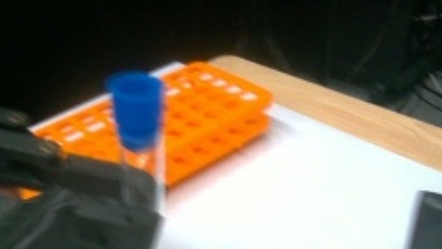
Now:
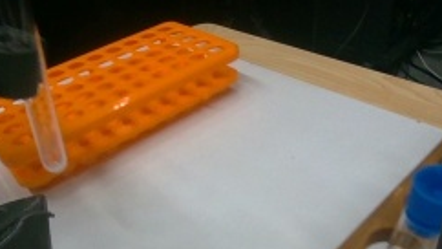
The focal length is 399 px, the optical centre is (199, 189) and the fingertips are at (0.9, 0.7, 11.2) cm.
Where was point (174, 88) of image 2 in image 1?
[208, 137]
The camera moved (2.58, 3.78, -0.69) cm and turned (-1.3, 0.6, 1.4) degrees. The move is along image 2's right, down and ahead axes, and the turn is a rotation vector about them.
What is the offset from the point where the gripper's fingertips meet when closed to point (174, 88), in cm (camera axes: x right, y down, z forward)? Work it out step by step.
In image 1: (208, 137)
Lens distortion: small
Without the rotation = (208, 137) rotated by (1.3, -0.6, -1.4) degrees = (202, 128)
Parallax in y = 128 - 88 = 40 px
Pixels from centre = 128 - 189 = -61 px
Depth = (focal length × move down - pixels from centre × move ahead) / parallax = (399 × 3.78 - (-61) × (-0.69)) / 40 = (1508.22 - 42.09) / 40 = 1466.13 / 40 = 36.7 cm
Right of the camera = (x - centre x) × depth / focal length = (174 - 199) × 36.7 / 399 = -2.3 cm
Down from the camera = (y - centre y) × depth / focal length = (88 - 189) × 36.7 / 399 = -9.3 cm
From the fingertips = (right, down, depth) - fingertips = (-2.3, -9.3, 36.7) - (0.9, 0.7, 11.2) = (-3.2, -10.0, 25.5) cm
Is that point where the fingertips would close? no
